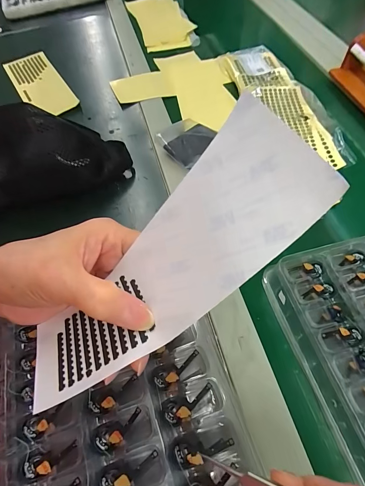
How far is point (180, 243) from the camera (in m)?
0.134
